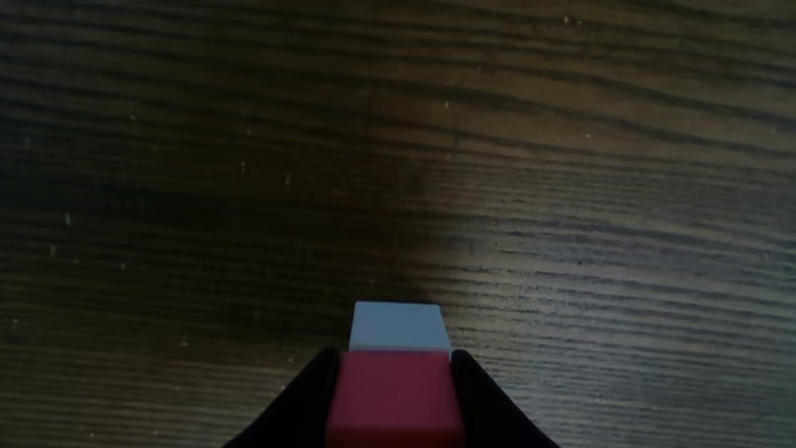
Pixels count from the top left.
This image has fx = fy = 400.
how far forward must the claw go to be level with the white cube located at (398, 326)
1.4 centimetres
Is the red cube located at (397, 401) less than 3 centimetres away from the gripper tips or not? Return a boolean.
true
